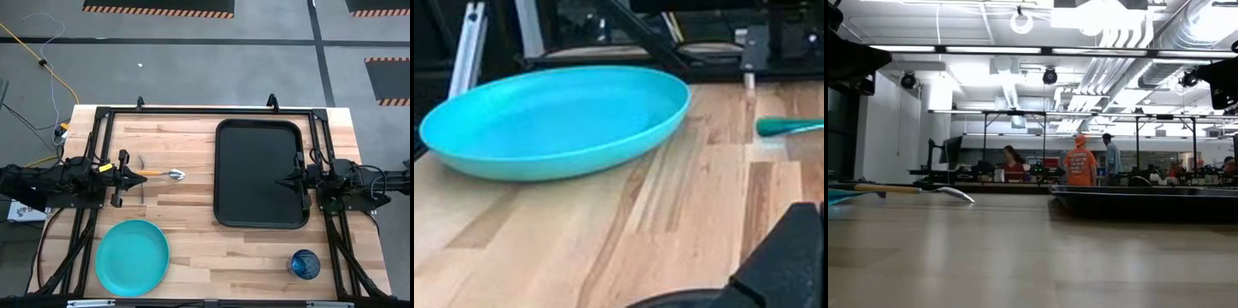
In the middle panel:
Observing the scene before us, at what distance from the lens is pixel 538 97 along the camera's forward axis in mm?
718

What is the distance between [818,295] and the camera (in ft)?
0.23

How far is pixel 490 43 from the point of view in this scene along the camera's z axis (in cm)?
79.1

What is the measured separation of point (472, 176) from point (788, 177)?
277mm

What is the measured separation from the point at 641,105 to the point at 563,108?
0.09 meters

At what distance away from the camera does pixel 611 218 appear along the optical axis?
488 mm

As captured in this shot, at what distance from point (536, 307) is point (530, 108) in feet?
1.11

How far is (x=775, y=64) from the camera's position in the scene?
2.378 ft

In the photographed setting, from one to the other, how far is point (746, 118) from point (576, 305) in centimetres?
31.1

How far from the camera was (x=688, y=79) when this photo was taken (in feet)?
2.49

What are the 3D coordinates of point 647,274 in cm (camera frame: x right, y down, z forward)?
(2.1, 7.8, 41.6)

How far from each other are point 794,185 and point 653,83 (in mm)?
233

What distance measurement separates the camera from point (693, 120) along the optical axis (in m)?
0.65

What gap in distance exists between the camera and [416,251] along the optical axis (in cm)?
48.8

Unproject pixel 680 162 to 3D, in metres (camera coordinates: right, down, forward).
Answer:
(0.056, 0.008, 0.560)

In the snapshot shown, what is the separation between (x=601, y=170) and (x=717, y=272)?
19.0 cm

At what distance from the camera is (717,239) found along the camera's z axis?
1.445 ft

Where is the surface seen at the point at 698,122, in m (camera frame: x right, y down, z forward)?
(0.082, -0.033, 0.641)
